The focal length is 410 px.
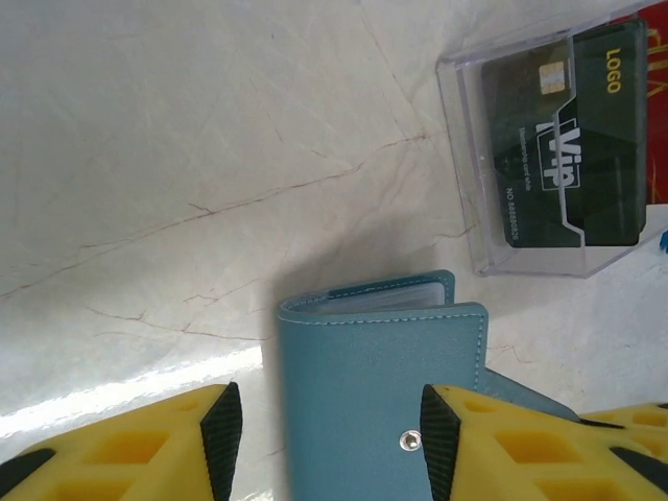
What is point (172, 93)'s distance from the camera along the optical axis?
119 mm

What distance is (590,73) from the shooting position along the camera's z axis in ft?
0.50

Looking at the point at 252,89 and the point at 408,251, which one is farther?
the point at 408,251

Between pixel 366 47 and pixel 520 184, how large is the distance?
9.4 centimetres

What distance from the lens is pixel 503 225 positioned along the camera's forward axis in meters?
0.20

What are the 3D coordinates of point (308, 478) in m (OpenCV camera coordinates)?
(-0.008, 0.087, 0.157)

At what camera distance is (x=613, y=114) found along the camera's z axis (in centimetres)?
15.7

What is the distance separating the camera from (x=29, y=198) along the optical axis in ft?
0.35

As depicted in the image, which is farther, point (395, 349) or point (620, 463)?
point (395, 349)

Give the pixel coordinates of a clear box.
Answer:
(459, 157)

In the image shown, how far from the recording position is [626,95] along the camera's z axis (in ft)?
0.50

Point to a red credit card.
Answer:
[658, 116]

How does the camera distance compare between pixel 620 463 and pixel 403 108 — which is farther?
pixel 403 108

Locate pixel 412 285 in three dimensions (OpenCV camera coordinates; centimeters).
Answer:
(3.7, 1.5, 17.8)

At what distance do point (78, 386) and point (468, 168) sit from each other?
17.5 cm

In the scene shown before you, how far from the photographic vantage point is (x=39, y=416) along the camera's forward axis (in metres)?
0.12

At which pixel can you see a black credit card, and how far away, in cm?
[569,146], 16.9 cm

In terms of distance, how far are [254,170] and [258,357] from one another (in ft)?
0.22

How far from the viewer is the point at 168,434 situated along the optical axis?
0.223ft

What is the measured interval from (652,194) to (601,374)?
19.8 centimetres
